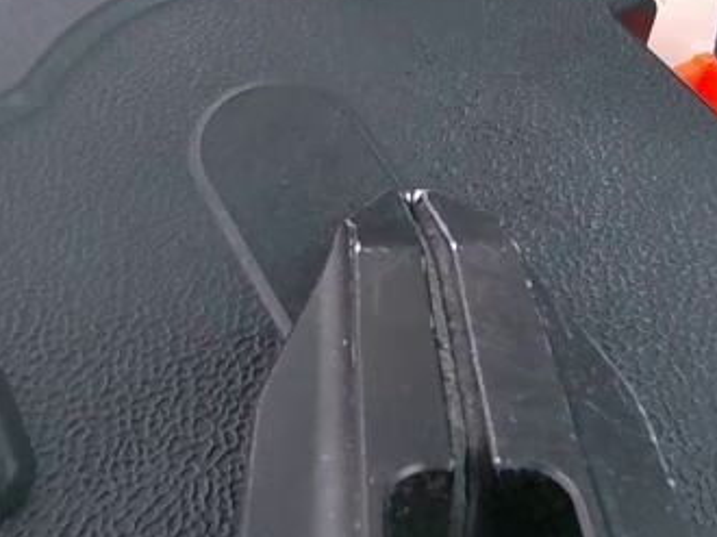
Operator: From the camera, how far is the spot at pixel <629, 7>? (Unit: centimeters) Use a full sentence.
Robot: The distance between the lens and the spot at pixel <629, 7> is 14.8 centimetres.
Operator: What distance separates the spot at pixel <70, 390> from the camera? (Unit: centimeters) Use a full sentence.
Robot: By my estimate, the spot at pixel <70, 390> is 9.9 centimetres from the camera.
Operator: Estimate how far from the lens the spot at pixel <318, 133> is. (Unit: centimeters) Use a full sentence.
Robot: In this image, the depth of the spot at pixel <318, 133> is roughly 12.1 centimetres.
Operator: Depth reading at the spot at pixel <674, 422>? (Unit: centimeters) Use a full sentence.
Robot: The camera is separated from the spot at pixel <674, 422> by 10.5 centimetres.
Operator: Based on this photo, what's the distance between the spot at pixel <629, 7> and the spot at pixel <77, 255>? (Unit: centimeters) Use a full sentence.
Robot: Measured point to point, the spot at pixel <629, 7> and the spot at pixel <77, 255> are 10.3 centimetres apart.
